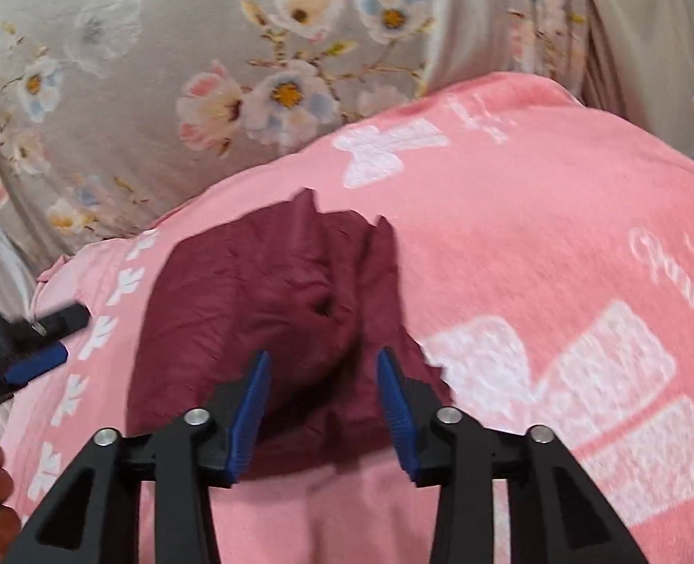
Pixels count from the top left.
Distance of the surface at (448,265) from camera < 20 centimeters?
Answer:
No.
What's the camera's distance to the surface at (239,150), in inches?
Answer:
27.0 inches.
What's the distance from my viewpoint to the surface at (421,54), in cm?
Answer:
58.9 centimeters.
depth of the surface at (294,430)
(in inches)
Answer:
7.7 inches.
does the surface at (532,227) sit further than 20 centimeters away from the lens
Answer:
Yes.
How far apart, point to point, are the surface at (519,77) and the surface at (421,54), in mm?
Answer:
249 millimeters.
